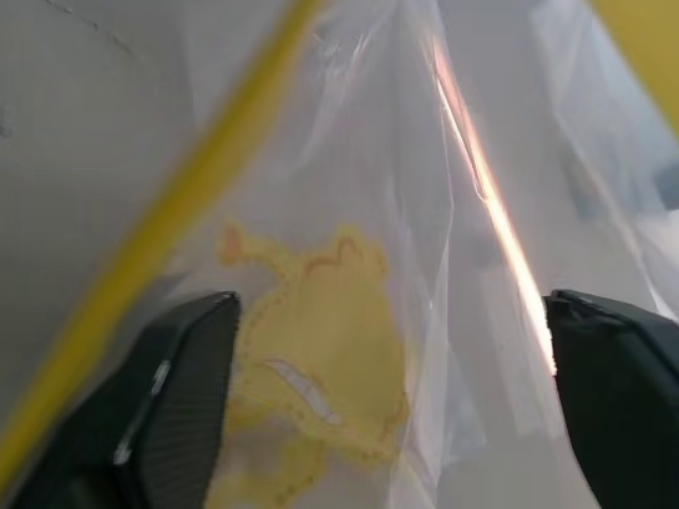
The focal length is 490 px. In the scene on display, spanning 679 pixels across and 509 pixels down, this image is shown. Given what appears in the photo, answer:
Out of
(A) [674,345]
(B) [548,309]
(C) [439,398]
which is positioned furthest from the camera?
(C) [439,398]

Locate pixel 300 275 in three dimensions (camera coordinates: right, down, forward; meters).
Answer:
(-0.011, 0.006, 0.140)

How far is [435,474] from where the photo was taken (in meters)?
0.158

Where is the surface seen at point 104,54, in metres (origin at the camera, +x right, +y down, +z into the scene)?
(-0.053, -0.045, 0.111)

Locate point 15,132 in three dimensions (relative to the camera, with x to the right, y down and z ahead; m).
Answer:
(-0.061, -0.023, 0.092)

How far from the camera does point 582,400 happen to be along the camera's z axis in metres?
0.083

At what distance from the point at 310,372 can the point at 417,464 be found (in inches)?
2.05

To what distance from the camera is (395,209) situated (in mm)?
189

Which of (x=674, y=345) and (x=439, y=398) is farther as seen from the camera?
(x=439, y=398)

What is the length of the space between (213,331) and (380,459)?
0.269 feet

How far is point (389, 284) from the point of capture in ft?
0.562

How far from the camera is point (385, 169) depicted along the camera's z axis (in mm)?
191

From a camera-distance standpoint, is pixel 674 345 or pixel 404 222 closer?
pixel 674 345

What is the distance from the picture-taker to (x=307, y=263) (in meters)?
0.143

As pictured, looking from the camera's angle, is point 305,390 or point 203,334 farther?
point 305,390

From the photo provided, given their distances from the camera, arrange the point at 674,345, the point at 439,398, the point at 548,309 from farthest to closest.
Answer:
the point at 439,398 > the point at 548,309 > the point at 674,345

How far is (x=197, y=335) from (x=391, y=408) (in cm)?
9.2

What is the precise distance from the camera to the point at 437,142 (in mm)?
230

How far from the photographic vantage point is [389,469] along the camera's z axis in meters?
0.145

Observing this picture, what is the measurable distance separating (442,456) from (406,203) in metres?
0.094

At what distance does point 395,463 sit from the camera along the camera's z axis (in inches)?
5.80

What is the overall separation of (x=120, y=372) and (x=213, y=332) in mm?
20

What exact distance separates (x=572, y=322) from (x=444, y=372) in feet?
0.317
